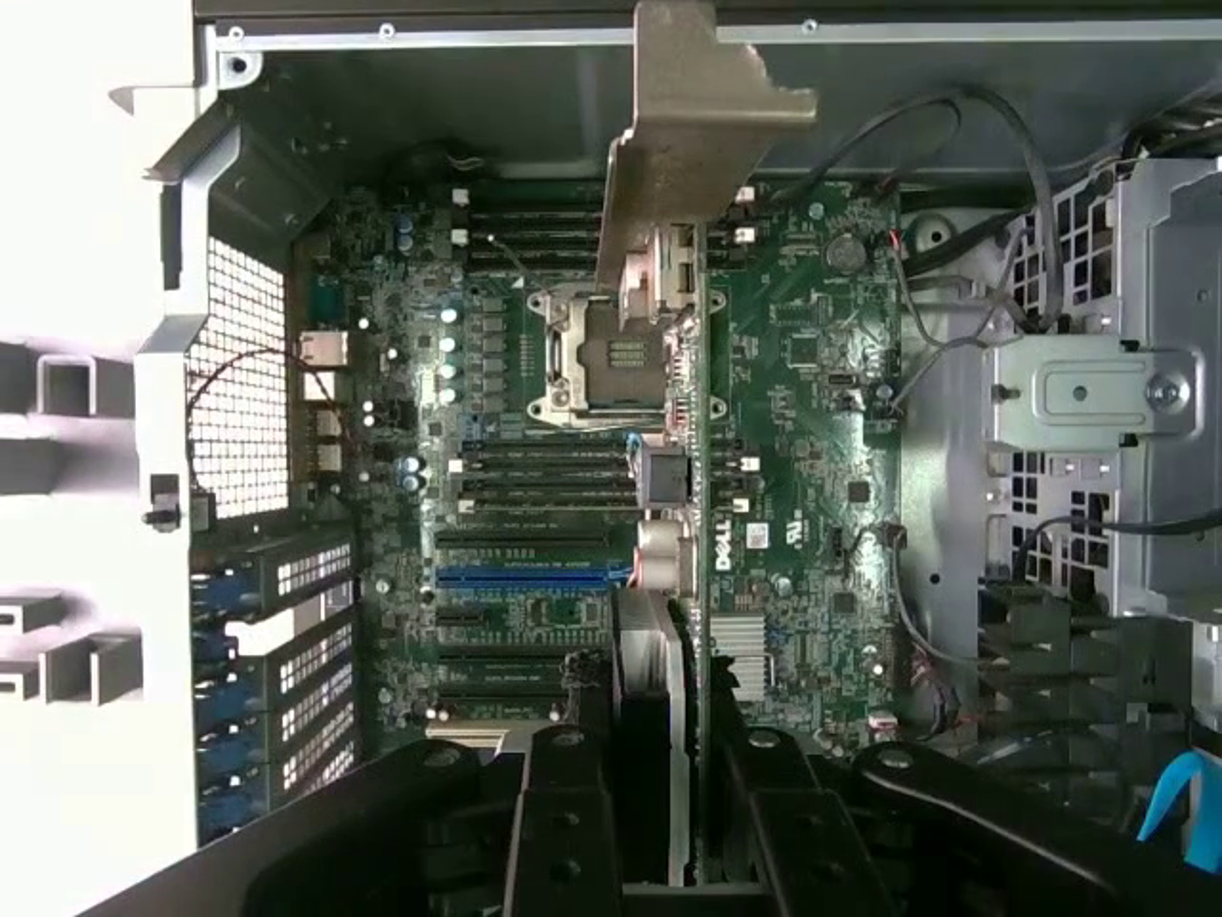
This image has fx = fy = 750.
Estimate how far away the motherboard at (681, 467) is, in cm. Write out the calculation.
Physical size ≈ 29.7 cm
Edges: (317, 466), (895, 468)
Size in the image = √((895 - 317)² + (468 - 466)²) = 578 px
Depth = focal length × physical size / size in the image = 750 × 29.7 / 578 = 38.5 cm
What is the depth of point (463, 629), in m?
0.396
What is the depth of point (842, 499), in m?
0.391
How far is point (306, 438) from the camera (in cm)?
37.4
